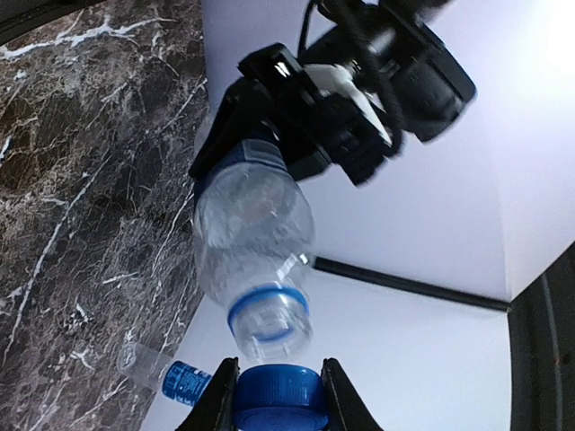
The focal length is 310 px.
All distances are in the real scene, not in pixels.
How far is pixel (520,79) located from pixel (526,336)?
My estimate is 270.8 cm.
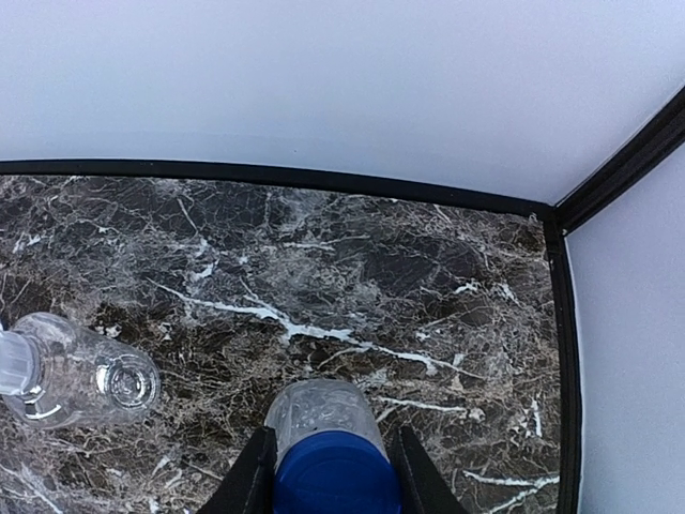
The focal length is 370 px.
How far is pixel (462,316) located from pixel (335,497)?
My estimate is 29.5 cm.
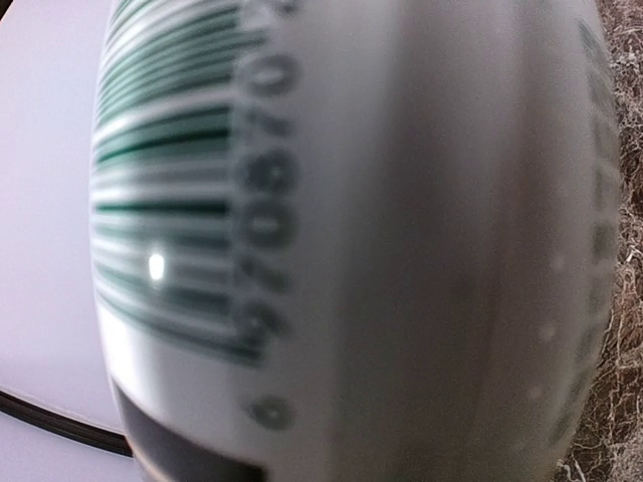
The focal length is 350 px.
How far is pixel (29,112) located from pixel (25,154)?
My estimate is 7.9 cm.
